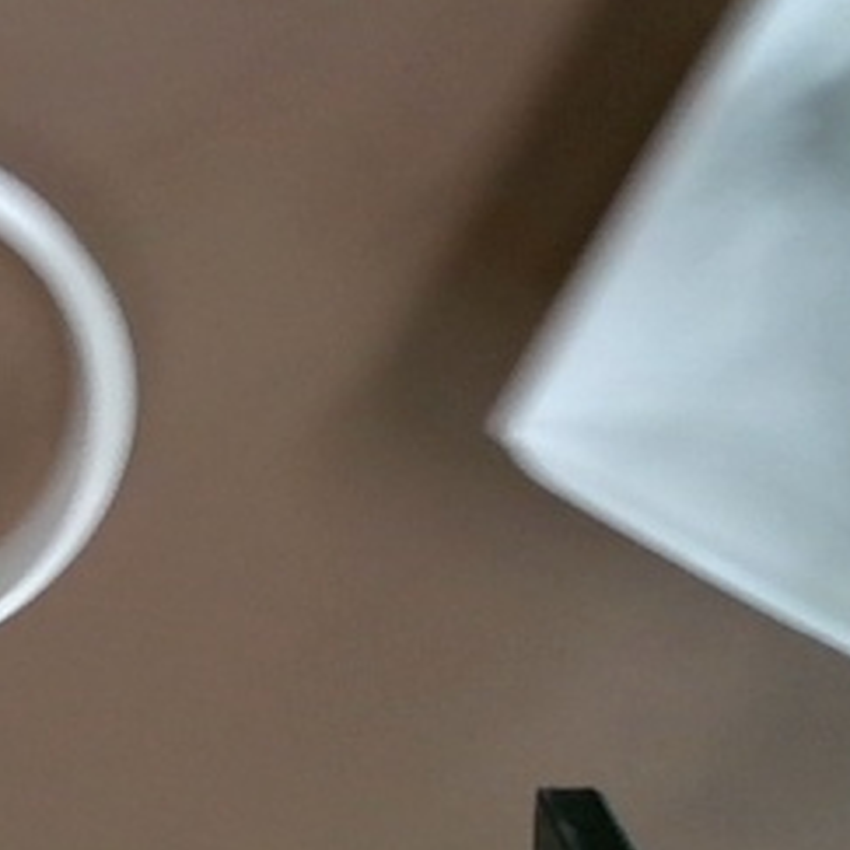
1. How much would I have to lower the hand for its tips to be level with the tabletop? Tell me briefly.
The fingertips are 25.1 centimetres off the tabletop.
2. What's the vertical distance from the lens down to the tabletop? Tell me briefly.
The camera is 38.0 centimetres above the tabletop.
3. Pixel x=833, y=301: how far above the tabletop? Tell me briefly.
Measured up from the tabletop, pixel x=833, y=301 is at 5.4 centimetres.
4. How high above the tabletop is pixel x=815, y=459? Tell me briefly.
Pixel x=815, y=459 is 5.8 centimetres above the tabletop.
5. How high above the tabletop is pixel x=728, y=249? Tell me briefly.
Pixel x=728, y=249 is 4.7 centimetres above the tabletop.
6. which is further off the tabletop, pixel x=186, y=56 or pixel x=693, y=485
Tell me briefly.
Of pixel x=186, y=56 and pixel x=693, y=485, pixel x=693, y=485 is higher.
